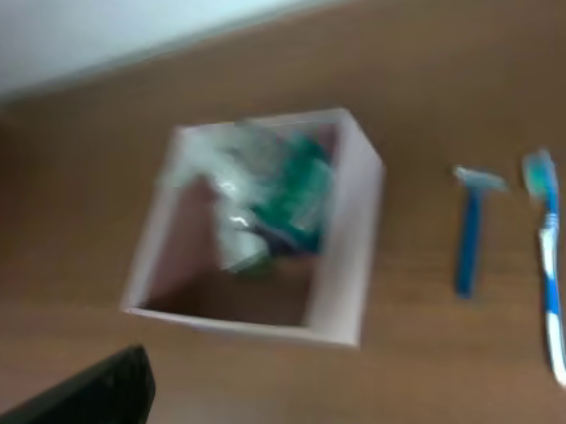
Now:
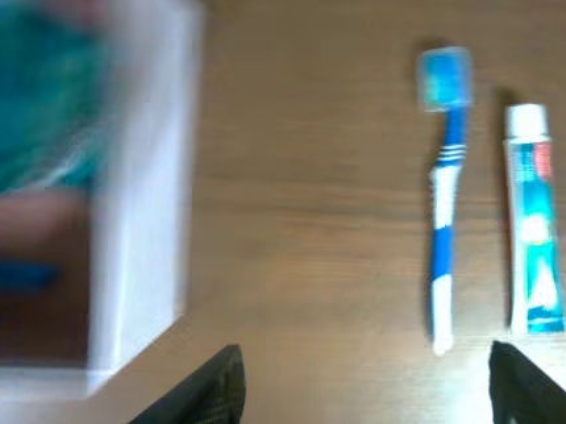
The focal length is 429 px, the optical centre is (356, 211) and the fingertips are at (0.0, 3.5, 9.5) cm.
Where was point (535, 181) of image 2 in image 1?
out of view
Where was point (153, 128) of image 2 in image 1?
[354, 205]
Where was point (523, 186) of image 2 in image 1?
out of view
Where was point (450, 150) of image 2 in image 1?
[550, 218]
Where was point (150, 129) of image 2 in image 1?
[353, 205]
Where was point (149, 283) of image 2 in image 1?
[346, 293]
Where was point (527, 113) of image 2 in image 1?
out of view
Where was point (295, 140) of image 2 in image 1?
[441, 225]
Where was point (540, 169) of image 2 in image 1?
out of view
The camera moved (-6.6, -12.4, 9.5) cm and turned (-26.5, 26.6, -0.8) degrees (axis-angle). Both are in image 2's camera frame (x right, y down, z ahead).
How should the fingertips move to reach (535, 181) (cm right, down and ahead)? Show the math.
Match in image 1: out of view, so can't triangulate
Estimated depth ≈ 25.4 cm
Right of the camera = (x − centre x) × depth / focal length = (535 − 356) × 25.4 / 429 = 10.6 cm
Down from the camera = (y − centre y) × depth / focal length = (181 − 211) × 25.4 / 429 = -1.8 cm
Offset = (right, down, depth) − fingertips = (10.6, -1.8, 25.4) − (0.0, 3.5, 9.5) = (10.6, -5.3, 15.9) cm
Would the fingertips close on that exact spot? no
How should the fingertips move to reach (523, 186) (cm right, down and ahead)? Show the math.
Match in image 1: out of view, so can't triangulate
Estimated depth ≈ 25.6 cm
Right of the camera = (x − centre x) × depth / focal length = (523 − 356) × 25.6 / 429 = 10.0 cm
Down from the camera = (y − centre y) × depth / focal length = (186 − 211) × 25.6 / 429 = -1.5 cm
Offset = (right, down, depth) − fingertips = (10.0, -1.5, 25.6) − (0.0, 3.5, 9.5) = (10.0, -5.0, 16.1) cm
Would the fingertips close on that exact spot? no
